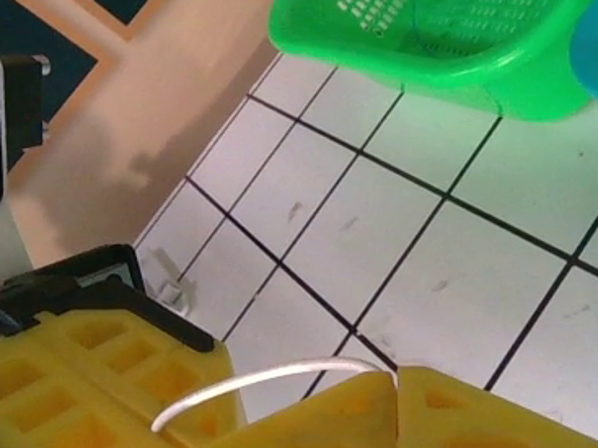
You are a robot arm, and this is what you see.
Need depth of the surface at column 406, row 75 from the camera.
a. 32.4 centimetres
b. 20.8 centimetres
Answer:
a
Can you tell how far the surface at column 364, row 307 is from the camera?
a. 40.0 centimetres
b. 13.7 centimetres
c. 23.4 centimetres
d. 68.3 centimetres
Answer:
a
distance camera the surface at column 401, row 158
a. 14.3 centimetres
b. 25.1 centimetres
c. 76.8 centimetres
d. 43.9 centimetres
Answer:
d
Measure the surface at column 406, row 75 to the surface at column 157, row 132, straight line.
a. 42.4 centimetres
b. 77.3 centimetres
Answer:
a
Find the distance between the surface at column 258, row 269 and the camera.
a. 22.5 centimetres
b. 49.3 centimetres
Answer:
b
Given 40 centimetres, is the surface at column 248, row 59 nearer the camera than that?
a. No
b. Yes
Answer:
a
